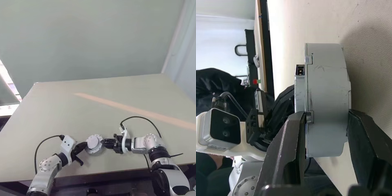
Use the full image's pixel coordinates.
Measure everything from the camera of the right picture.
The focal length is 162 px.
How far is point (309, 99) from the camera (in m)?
0.10
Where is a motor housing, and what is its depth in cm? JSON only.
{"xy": [327, 102], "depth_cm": 9.5}
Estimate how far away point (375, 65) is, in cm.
11.9
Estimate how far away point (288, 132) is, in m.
0.07
